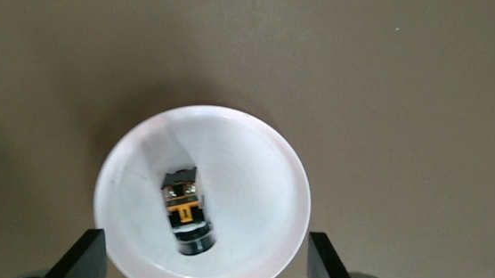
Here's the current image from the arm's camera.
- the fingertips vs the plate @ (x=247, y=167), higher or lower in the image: lower
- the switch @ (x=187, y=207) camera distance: 0.277 meters
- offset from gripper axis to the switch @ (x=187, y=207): left: 0.025 meters, down: 0.028 meters
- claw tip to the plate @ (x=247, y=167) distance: 0.142 meters
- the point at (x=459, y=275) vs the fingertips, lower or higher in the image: lower
